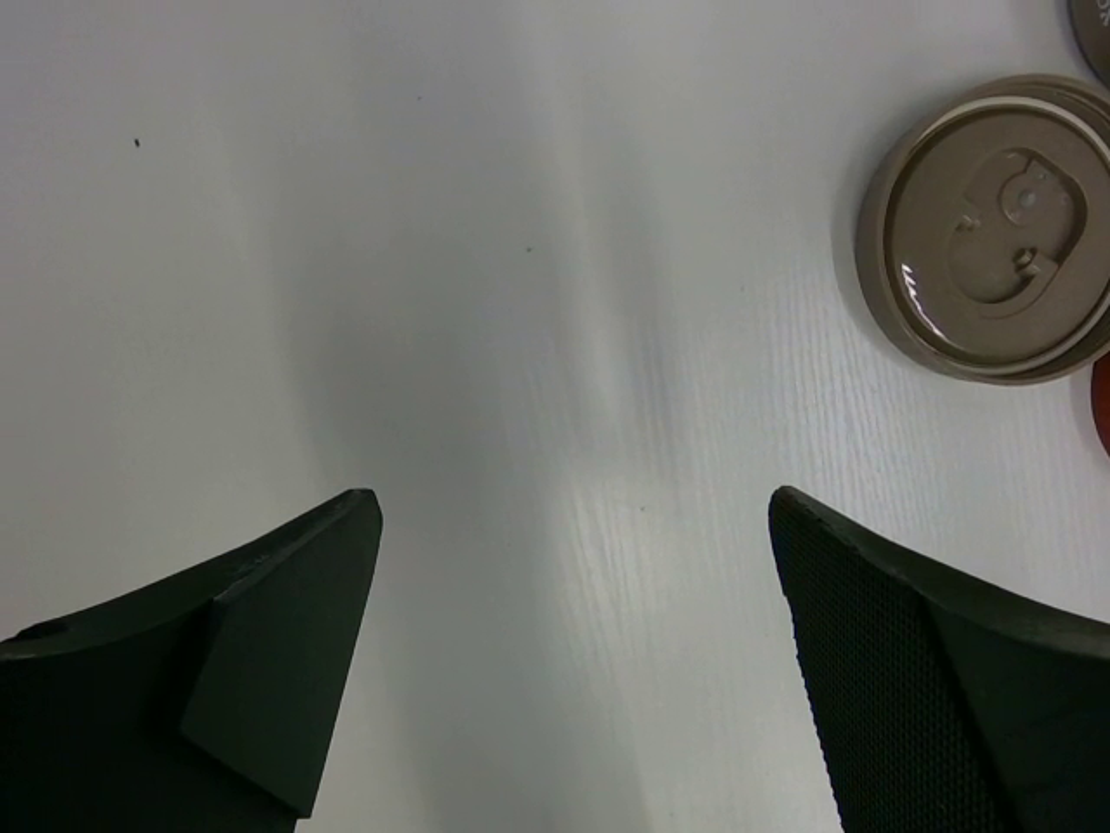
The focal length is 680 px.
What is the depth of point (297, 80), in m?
0.251
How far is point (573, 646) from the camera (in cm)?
28.5
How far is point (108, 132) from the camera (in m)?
0.250
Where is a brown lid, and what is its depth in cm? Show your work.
Location: (980, 247)
Edges: (983, 87), (983, 379)
Span in pixels = 379 - 87 = 292 px
Physical span: about 11.1 cm
Distance = focal length * physical span / span in pixels = 680 * 11.1 / 292 = 25.8 cm
